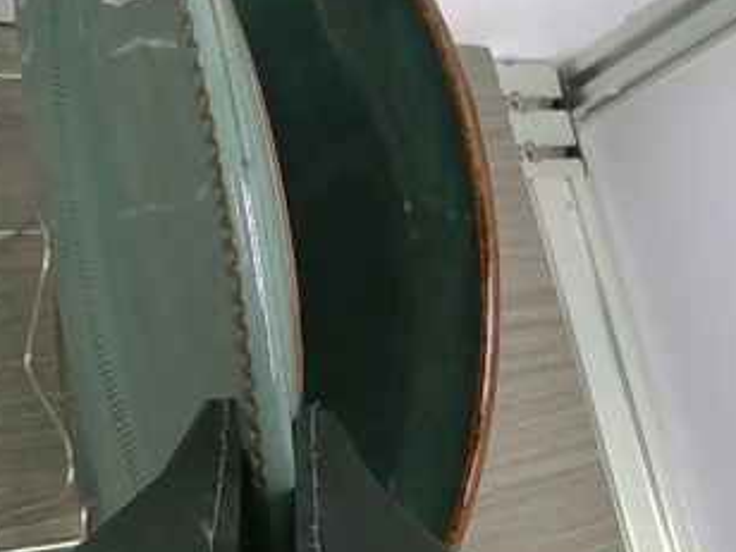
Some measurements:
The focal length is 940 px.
1. How distant is the spot at pixel 144,388 from the spot at pixel 598,225? Use millimetres. Use a full sentence.
Taking depth into account, the spot at pixel 598,225 and the spot at pixel 144,388 are 406 mm apart.
2. Depth check: is the spot at pixel 144,388 in front of the spot at pixel 651,474 from the camera's point of view? Yes or no?
Yes.
3. What's the distance to the spot at pixel 426,424 from the camera position? Use millimetres. Tell me briefly.
The spot at pixel 426,424 sits 171 mm from the camera.
4. Can you tell me whether the spot at pixel 550,108 or the spot at pixel 505,319 is closer to the camera? Use a full sentence.
For the spot at pixel 550,108 versus the spot at pixel 505,319, closer to the camera is the spot at pixel 505,319.
5. Tell me the distance between the spot at pixel 651,474 and the spot at pixel 550,108. Use millimetres. Use a full sentence.
The distance of the spot at pixel 651,474 from the spot at pixel 550,108 is about 215 mm.
6. Give an estimate of the distance between the spot at pixel 665,445 and the spot at pixel 426,424. Use millimetres. Use a full sentence.
The estimated distance from the spot at pixel 426,424 to the spot at pixel 665,445 is 402 mm.
